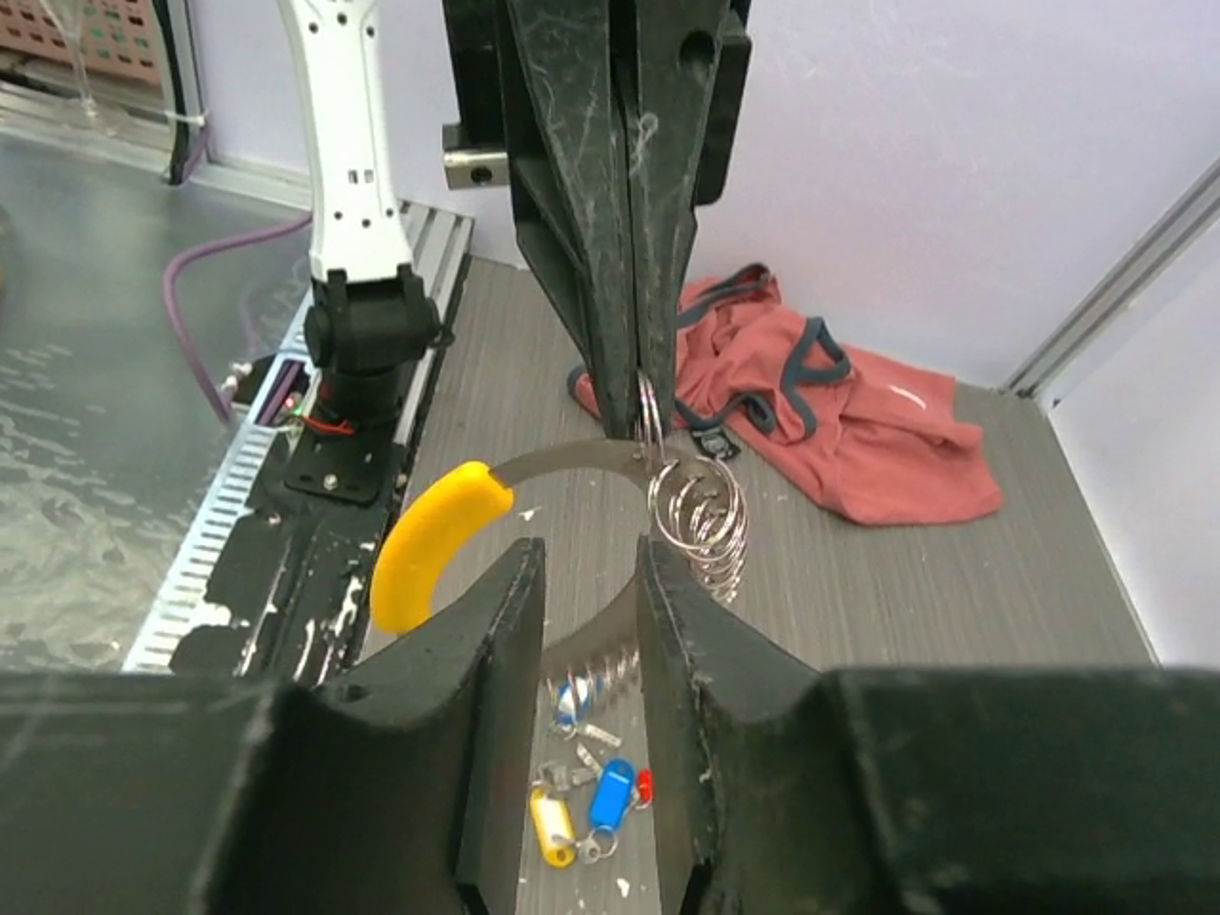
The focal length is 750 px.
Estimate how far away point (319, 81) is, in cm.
45.8
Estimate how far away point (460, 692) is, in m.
0.07
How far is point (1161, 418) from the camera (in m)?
0.76
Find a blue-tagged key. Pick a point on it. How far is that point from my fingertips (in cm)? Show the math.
Where the fingertips would meet: pixel (588, 556), depth ≈ 14.9 cm
Blue-tagged key: pixel (612, 799), depth ≈ 48.1 cm
Forward = object depth - fingertip depth = 48.1 - 14.9 = 33.2 cm
Right of the fingertips ≈ 1.1 cm
Down from the fingertips ≈ 19.7 cm
Distance = √(forward² + right² + down²) = √(33.2² + 1.1² + 19.7²) = 38.6 cm
